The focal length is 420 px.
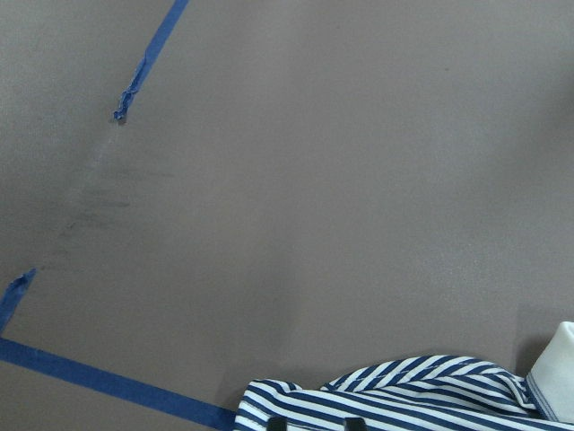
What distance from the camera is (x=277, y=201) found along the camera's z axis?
26.2cm

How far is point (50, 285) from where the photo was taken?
228 mm

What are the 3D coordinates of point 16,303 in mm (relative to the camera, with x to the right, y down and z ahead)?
(-145, 46, 222)

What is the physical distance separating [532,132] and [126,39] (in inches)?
11.95

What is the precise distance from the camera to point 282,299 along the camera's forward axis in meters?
0.239

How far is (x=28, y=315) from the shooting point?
0.723 feet

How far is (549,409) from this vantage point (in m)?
0.217

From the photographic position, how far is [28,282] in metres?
0.227

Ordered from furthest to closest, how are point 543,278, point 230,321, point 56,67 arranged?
point 56,67 → point 543,278 → point 230,321

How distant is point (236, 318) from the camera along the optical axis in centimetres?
23.2

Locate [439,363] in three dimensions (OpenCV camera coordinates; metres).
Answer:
(0.084, 0.080, 0.229)

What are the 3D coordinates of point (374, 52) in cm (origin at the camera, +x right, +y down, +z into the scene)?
(6.7, -12.7, 32.1)

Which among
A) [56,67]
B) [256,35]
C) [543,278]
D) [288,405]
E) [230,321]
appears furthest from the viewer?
[256,35]

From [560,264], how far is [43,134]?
1.114ft

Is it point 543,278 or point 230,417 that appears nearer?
point 230,417

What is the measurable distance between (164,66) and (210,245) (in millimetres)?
138

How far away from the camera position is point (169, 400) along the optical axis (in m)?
0.212

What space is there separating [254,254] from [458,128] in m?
0.175

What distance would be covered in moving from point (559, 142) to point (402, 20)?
15.3cm

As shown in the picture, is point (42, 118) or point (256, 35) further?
point (256, 35)

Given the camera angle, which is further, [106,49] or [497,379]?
[106,49]

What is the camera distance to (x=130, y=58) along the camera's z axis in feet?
0.965

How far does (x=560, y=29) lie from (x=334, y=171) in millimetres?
255
